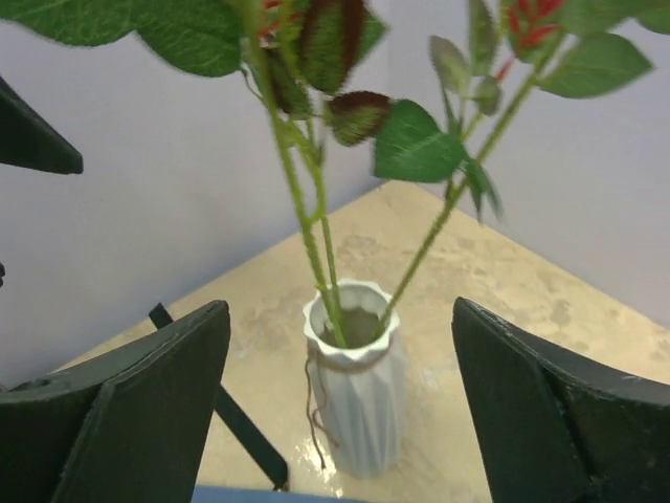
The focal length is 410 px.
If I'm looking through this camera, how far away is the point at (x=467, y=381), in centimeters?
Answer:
approx. 13 centimeters
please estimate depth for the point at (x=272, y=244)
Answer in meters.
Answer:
approx. 0.74 meters
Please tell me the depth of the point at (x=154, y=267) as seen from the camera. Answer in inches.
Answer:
approx. 24 inches
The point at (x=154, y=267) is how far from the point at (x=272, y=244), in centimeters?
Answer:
approx. 21 centimeters
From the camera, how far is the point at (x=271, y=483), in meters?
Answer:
approx. 0.44 meters
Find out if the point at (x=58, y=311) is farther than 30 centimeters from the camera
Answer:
yes
